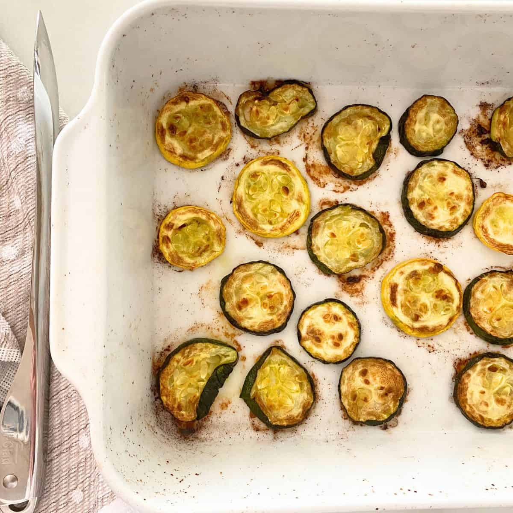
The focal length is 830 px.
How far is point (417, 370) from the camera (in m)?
0.48
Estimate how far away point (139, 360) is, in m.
0.46
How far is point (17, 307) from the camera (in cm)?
47.0
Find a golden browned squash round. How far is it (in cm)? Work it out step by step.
Location: (271, 197)
Endpoints: (258, 158), (283, 236)
Apparent size = sqrt((283 - 258)^2 + (236 - 158)^2) = 82 px
Real size: about 4.7 cm
Distance = focal length * real size / apparent size = 830 * 4.7 / 82 = 47.6 cm
